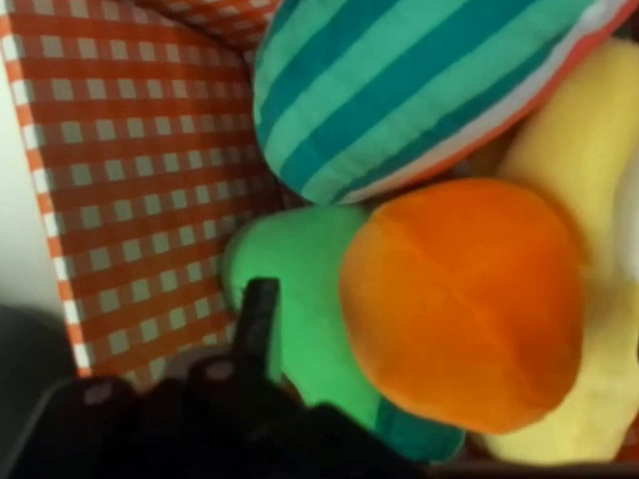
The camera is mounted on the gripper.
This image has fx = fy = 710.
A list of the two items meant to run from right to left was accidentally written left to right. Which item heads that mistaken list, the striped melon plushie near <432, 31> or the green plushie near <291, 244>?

the green plushie

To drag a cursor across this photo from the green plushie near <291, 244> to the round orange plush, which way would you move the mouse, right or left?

right

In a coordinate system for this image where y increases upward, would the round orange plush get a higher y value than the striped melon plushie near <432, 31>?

no

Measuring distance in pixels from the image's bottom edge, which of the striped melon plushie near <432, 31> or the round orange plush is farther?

the striped melon plushie

